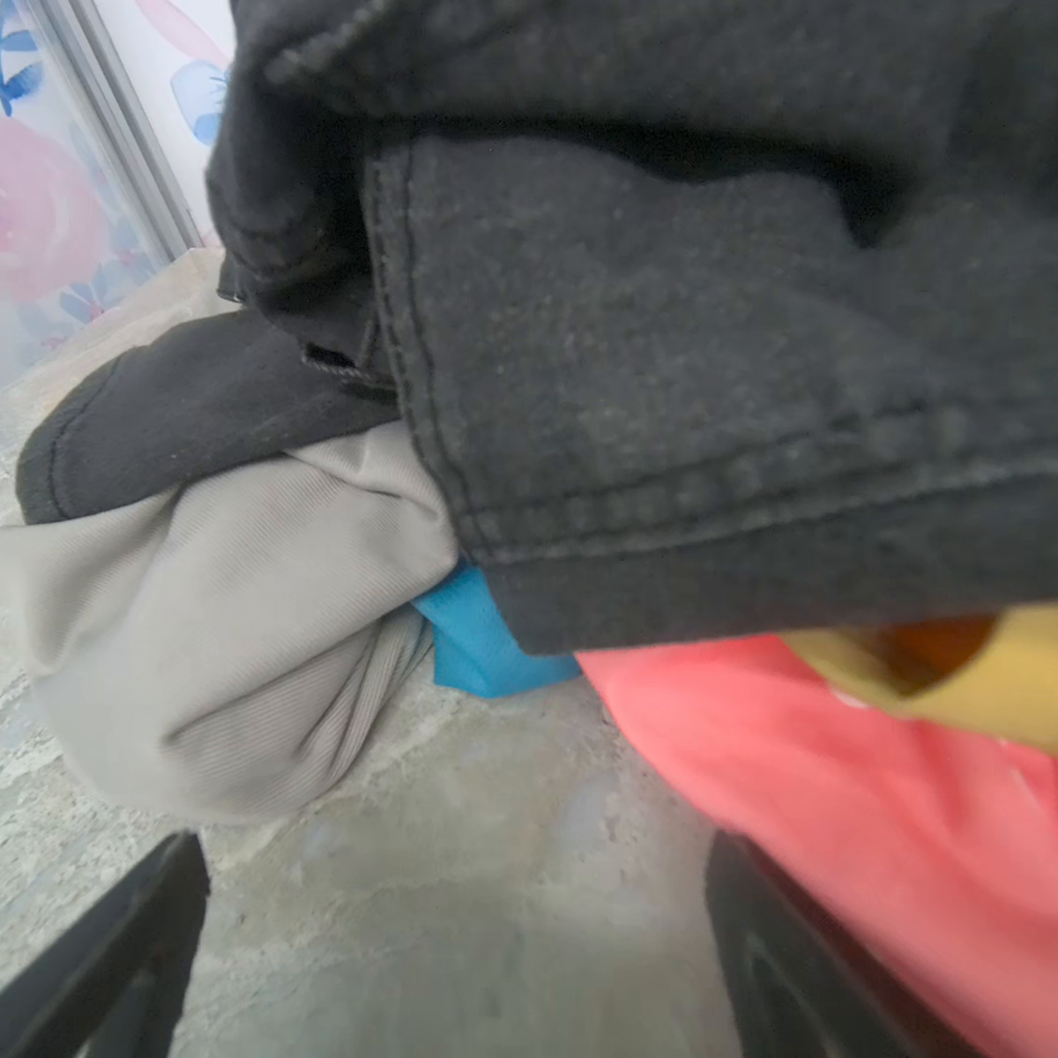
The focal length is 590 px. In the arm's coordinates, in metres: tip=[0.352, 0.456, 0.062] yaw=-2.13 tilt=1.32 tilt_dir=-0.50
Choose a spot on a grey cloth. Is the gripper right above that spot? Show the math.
Grey cloth: pixel (221, 622)
Where the gripper would land: (498, 954)
Gap right in the picture ~ -0.054 m
Gap up in the picture ~ 0.055 m
Picture right, in the arm's axes = (cos(yaw), sin(yaw)) = (cos(-2.13), sin(-2.13)) = (-0.531, -0.848)
Picture up, in the arm's axes = (-sin(yaw), cos(yaw)) = (0.848, -0.531)
Move = gap right * picture right + gap up * picture up = -0.054 * (-0.531, -0.848) + 0.055 * (0.848, -0.531) = (0.075, 0.017) m
Target = tip + move = (0.352, 0.456) + (0.075, 0.017) = (0.427, 0.473) m
Distance to move = sqrt(0.075**2 + 0.017**2) = 0.077 m
Lined up (within 0.02 m)? 0.077 >= 0.02, so no
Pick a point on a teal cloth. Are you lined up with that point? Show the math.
Teal cloth: pixel (480, 642)
Where the gripper would land: (498, 954)
Gap right in the picture ~ 0.003 m
Gap up in the picture ~ 0.058 m
Picture right, in the arm's axes = (cos(yaw), sin(yaw)) = (cos(-2.13), sin(-2.13)) = (-0.531, -0.848)
Picture up, in the arm's axes = (-sin(yaw), cos(yaw)) = (0.848, -0.531)
Move = gap right * picture right + gap up * picture up = 0.003 * (-0.531, -0.848) + 0.058 * (0.848, -0.531) = (0.048, -0.033) m
Target = tip + move = (0.352, 0.456) + (0.048, -0.033) = (0.400, 0.423) m
Distance to move = sqrt(0.048**2 + (-0.033)**2) = 0.058 m
Lined up (within 0.02 m)? 0.058 >= 0.02, so no
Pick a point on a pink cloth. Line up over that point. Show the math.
Pink cloth: pixel (891, 825)
Where the gripper would land: (498, 954)
Gap right in the picture ~ 0.069 m
Gap up in the picture ~ 0.003 m
Picture right, in the arm's axes = (cos(yaw), sin(yaw)) = (cos(-2.13), sin(-2.13)) = (-0.531, -0.848)
Picture up, in the arm's axes = (-sin(yaw), cos(yaw)) = (0.848, -0.531)
Move = gap right * picture right + gap up * picture up = 0.069 * (-0.531, -0.848) + 0.003 * (0.848, -0.531) = (-0.034, -0.060) m
Target = tip + move = (0.352, 0.456) + (-0.034, -0.060) = (0.318, 0.396) m
Distance to move = sqrt((-0.034)**2 + (-0.060)**2) = 0.069 m
Lined up before moving (within 0.02 m)? 0.069 >= 0.02, so no
